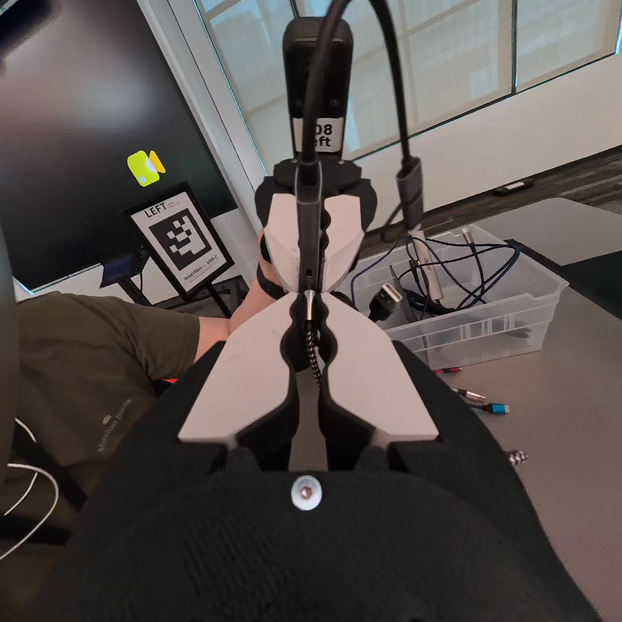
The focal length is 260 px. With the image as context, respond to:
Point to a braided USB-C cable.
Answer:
(311,350)

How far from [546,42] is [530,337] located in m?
3.198

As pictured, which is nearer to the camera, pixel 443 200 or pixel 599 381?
pixel 599 381

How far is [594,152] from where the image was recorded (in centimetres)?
235.8

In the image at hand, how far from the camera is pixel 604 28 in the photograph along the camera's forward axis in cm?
199.5

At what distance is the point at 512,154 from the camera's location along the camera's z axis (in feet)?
7.892

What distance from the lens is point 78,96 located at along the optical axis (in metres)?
1.136

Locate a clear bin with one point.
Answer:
(471, 329)

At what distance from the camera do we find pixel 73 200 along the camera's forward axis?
137.5 centimetres

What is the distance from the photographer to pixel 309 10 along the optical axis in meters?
2.042

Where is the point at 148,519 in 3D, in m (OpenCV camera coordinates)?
(-0.029, 0.037, 0.047)

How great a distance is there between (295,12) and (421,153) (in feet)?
4.910

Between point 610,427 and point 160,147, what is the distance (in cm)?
165.0

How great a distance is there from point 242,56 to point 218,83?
295 millimetres

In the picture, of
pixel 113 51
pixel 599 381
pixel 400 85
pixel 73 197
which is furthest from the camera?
pixel 73 197

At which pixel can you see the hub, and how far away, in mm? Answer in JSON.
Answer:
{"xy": [307, 228], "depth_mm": 109}

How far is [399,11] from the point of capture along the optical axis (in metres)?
2.021

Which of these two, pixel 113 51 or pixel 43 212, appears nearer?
pixel 113 51

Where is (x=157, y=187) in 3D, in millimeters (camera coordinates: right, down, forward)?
(-776, -627, 1324)

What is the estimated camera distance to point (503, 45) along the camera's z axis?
6.839ft
